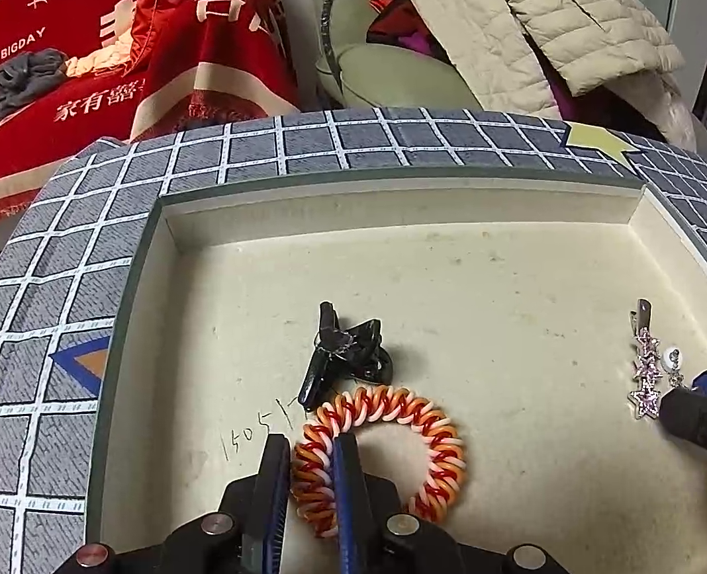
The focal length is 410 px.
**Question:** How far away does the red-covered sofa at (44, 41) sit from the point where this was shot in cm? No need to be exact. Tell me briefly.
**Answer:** 89 centimeters from the camera.

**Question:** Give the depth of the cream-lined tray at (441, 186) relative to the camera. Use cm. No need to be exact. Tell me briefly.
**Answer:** 20 centimeters.

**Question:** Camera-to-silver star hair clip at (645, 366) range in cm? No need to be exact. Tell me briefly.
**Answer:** It's about 15 centimeters away.

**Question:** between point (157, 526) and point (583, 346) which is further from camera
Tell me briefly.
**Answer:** My answer is point (583, 346).

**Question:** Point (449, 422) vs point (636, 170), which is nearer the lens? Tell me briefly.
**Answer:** Point (449, 422) is the nearer one.

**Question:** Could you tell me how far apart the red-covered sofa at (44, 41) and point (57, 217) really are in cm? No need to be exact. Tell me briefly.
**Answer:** approx 131 centimeters

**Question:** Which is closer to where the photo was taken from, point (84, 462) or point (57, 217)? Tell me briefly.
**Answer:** I'd say point (84, 462).

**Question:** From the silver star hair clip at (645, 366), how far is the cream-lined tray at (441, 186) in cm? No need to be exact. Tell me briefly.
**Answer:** Somewhere around 13 centimeters.

